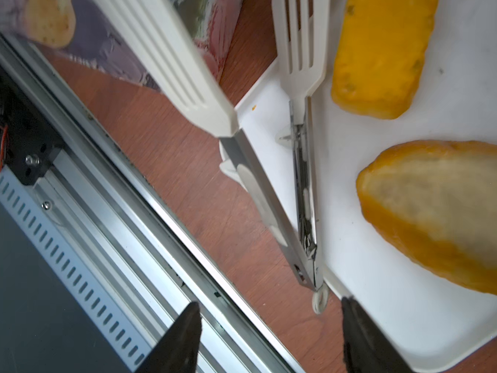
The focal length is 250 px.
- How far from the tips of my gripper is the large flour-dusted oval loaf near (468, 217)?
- 128 mm.
